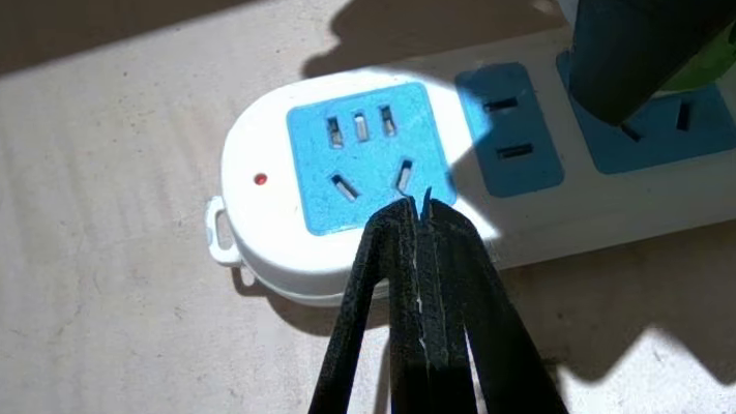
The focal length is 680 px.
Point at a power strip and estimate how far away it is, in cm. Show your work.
Pixel: (358, 176)
Opposite edges: (488, 44), (534, 262)
Span in pixels = sqrt((534 - 488)**2 + (262 - 44)**2) = 223 px
True span ~ 5.3 cm
Depth = focal length * true span / span in pixels = 680 * 5.3 / 223 = 16.2 cm
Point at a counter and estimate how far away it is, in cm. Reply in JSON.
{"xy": [5, 331], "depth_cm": 20.8}
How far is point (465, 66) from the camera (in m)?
0.160
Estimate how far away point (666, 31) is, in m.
0.092
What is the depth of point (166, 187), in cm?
21.8
